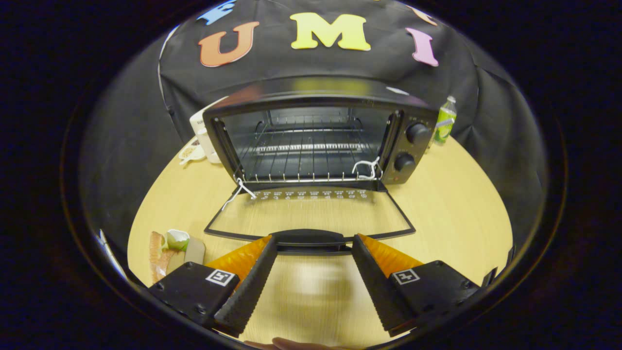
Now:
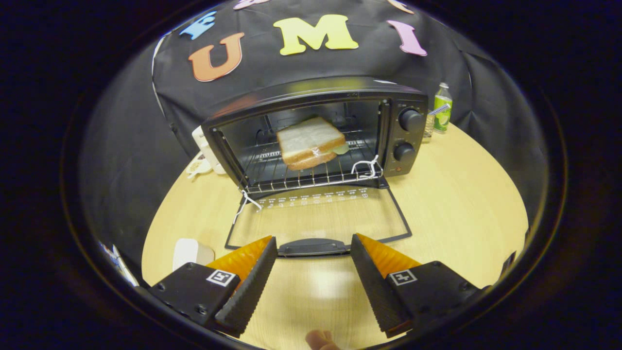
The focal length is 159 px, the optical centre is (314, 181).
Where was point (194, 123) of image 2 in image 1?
[192, 108]
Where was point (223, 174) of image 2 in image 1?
[217, 164]
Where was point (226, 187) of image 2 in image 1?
[219, 177]
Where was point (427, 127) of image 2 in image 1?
[430, 141]
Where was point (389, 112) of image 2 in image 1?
[399, 123]
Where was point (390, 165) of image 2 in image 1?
[390, 174]
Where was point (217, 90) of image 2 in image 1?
[220, 76]
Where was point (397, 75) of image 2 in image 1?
[403, 81]
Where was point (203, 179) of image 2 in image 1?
[195, 166]
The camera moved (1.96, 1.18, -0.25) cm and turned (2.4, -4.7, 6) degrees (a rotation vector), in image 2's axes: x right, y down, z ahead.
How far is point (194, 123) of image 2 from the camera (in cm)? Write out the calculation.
Same point in image 1: (192, 108)
Lens distortion: too large to triangulate
Depth by eye ≈ 64.0 cm
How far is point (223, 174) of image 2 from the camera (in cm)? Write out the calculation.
Same point in image 1: (217, 164)
Lens distortion: too large to triangulate
Depth by eye ≈ 40.9 cm
